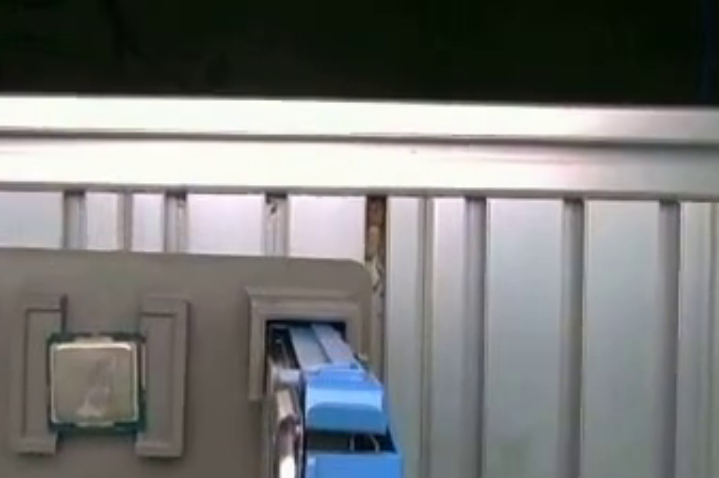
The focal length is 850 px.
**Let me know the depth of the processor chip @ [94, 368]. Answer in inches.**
About 12.3 inches from the camera.

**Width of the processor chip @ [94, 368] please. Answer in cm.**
roughly 3.3 centimetres

